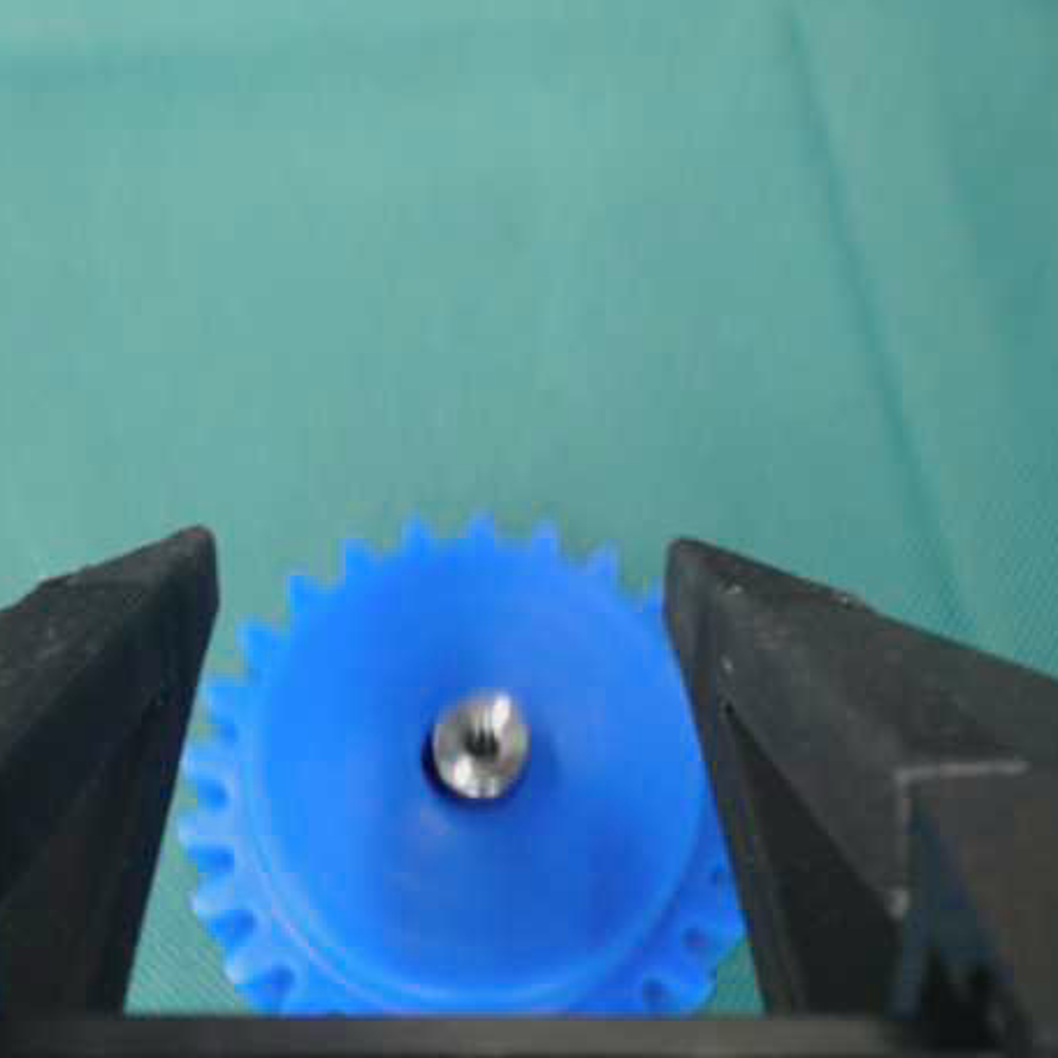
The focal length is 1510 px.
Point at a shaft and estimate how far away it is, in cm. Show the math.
Position in the image: (479, 745)
Opposite edges: (480, 694), (480, 799)
Span in pixels = 799 − 694 = 105 px
Real span ≈ 1.3 cm
Distance from the camera = focal length × real span / span in pixels = 1510 × 1.3 / 105 = 18.7 cm
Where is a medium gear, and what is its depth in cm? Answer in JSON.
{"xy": [342, 803], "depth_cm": 18.6}
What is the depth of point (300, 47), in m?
0.291
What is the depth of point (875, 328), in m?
0.266
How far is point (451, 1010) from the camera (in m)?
0.177
